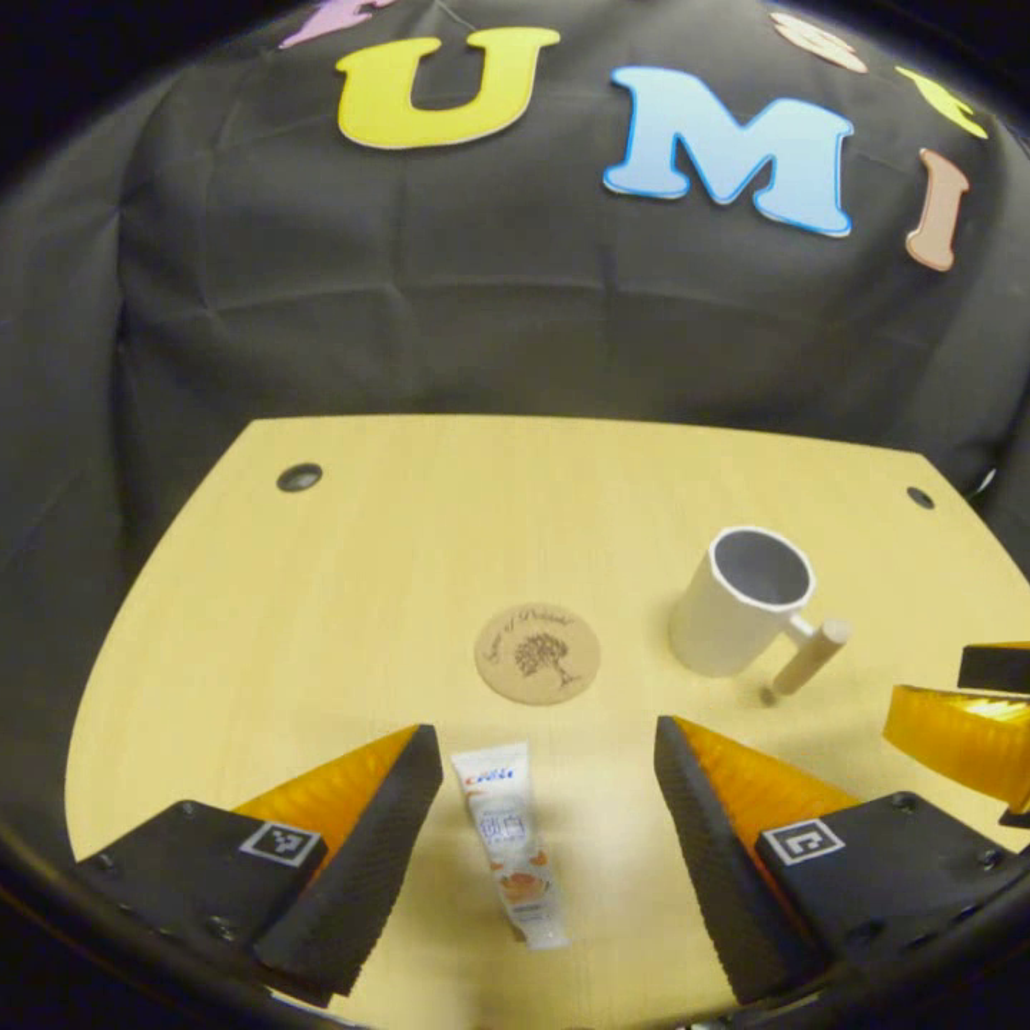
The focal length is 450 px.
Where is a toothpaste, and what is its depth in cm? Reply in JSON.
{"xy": [488, 770], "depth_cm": 25.8}
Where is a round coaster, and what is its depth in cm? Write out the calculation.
Position in the image: (540, 645)
Opposite edges: (475, 654), (598, 654)
Apparent span = 598 - 475 = 123 px
Actual span ≈ 9.7 cm
Distance = focal length × actual span / apparent span = 450 × 9.7 / 123 = 35.5 cm
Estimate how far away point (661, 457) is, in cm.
59.6
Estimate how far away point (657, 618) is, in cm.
38.5
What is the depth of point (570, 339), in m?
0.678
